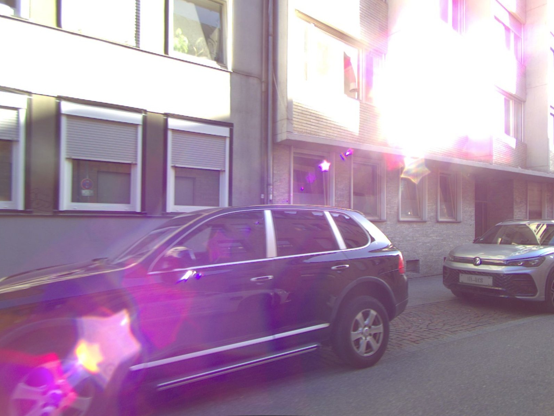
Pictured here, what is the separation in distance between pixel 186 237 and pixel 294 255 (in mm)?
1044

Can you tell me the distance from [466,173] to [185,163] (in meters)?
9.28

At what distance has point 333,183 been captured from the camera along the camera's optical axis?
26.1 ft

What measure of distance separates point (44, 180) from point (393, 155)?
7.43 metres

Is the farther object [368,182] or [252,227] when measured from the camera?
[368,182]

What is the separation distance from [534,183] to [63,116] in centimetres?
1586

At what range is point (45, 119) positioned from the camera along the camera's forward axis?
5.00 metres

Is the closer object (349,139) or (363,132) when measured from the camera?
(349,139)

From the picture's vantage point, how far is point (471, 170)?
445 inches

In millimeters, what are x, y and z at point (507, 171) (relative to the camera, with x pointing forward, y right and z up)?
(11512, 7648, 1161)

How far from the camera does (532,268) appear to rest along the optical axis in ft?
19.1

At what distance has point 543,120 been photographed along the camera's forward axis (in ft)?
46.5

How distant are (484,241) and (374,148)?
3.00m

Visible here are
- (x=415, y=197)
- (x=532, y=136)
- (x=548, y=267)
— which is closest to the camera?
(x=548, y=267)

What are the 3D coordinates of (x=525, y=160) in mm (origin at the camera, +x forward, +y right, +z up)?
(12422, 8915, 1628)

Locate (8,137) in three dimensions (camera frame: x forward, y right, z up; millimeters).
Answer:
(4793, -3828, 960)

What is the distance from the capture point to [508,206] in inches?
501

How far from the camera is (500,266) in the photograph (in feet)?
19.9

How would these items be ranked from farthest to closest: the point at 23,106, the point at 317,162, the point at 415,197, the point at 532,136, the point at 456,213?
the point at 532,136
the point at 456,213
the point at 415,197
the point at 317,162
the point at 23,106

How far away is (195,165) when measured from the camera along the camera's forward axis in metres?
6.18

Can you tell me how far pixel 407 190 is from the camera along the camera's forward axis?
12.6m

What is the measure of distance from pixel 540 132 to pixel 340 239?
12542 millimetres
